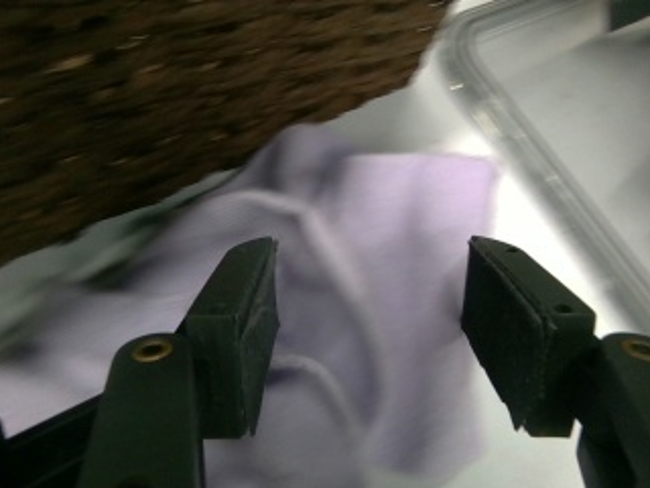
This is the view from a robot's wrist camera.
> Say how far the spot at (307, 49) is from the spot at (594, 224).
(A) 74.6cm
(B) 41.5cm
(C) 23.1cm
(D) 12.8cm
(D)
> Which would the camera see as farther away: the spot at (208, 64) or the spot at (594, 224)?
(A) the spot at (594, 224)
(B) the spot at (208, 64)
(A)
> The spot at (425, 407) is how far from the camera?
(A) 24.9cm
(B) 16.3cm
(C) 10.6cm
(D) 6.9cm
(C)
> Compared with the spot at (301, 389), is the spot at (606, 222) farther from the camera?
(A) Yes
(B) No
(A)
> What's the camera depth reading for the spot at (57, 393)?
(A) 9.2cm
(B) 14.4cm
(A)
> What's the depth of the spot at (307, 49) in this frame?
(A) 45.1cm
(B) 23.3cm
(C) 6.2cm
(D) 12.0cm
(D)
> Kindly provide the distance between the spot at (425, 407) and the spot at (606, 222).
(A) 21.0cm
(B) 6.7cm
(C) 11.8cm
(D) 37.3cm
(C)
